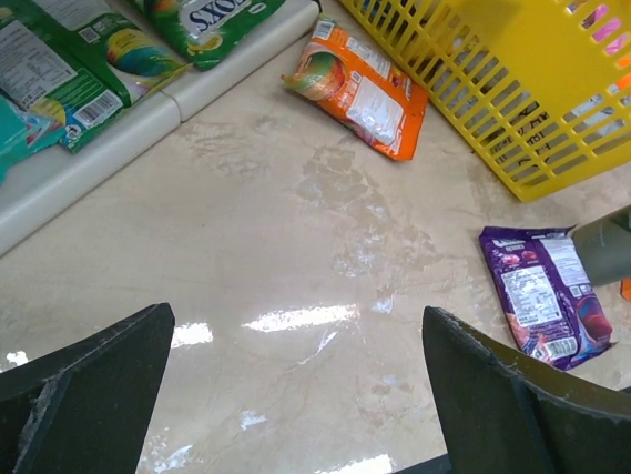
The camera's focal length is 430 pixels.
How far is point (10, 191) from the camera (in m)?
0.30
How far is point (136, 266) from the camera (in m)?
0.35
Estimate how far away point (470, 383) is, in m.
0.10
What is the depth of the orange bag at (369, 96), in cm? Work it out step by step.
Actual span ≈ 15.9 cm
Edge pixels: (304, 49), (419, 131)
Span in the image = √((419 − 304)² + (131 − 49)²) = 141 px
Depth = focal length × actual span / span in the image = 430 × 15.9 / 141 = 48.5 cm
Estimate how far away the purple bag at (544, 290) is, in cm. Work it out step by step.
Actual span ≈ 15.5 cm
Edge pixels: (518, 229), (576, 364)
Span in the image = √((576 − 518)² + (364 − 229)²) = 147 px
Depth = focal length × actual span / span in the image = 430 × 15.5 / 147 = 45.3 cm
